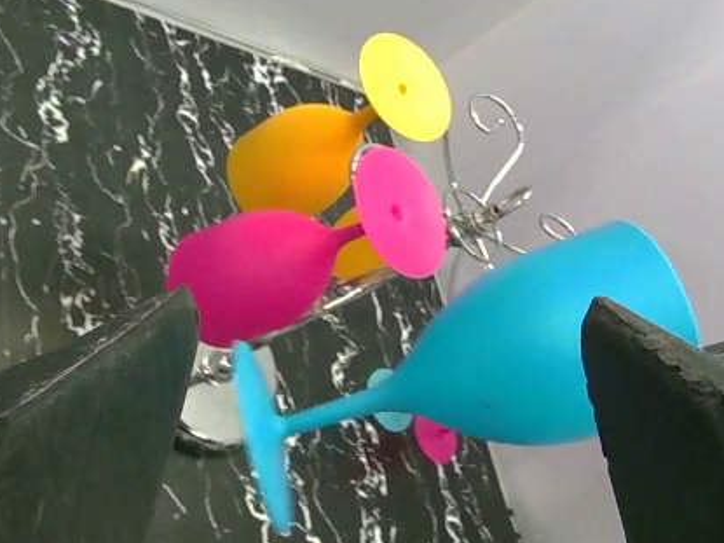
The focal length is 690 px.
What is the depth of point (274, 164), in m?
0.48
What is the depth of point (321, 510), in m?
0.66
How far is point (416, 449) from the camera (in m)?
0.80
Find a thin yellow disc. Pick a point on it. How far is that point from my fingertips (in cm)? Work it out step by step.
Where the fingertips would meet: at (385, 304), depth ≈ 14.9 cm
Thin yellow disc: at (403, 82), depth ≈ 43.7 cm
Forward = object depth - fingertip depth = 43.7 - 14.9 = 28.8 cm
Right of the fingertips ≈ 0.8 cm
Down from the fingertips ≈ -10.5 cm
Distance = √(forward² + right² + down²) = √(28.8² + 0.8² + (-10.5)²) = 30.7 cm
